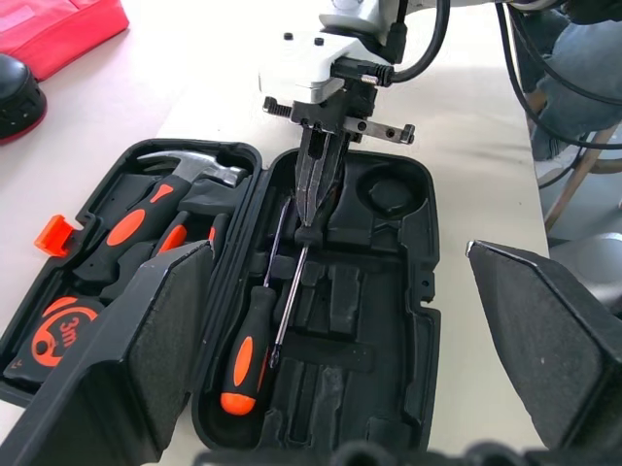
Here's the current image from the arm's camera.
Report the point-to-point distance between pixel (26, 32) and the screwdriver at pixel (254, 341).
48.8 centimeters
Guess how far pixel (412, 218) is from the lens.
28.9 centimeters
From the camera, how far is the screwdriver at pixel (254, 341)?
24.5 centimeters
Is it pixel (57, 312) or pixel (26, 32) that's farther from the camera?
pixel (26, 32)
